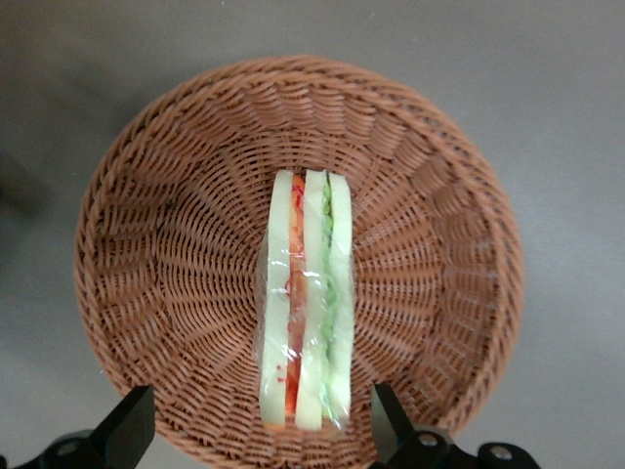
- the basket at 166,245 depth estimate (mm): 290
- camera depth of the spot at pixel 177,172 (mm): 269
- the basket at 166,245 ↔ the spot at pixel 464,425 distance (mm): 247
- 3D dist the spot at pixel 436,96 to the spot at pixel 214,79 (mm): 149
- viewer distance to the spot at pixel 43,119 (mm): 292
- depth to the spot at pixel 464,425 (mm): 251
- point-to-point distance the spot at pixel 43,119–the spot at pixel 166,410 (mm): 243
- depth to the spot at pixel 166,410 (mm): 282
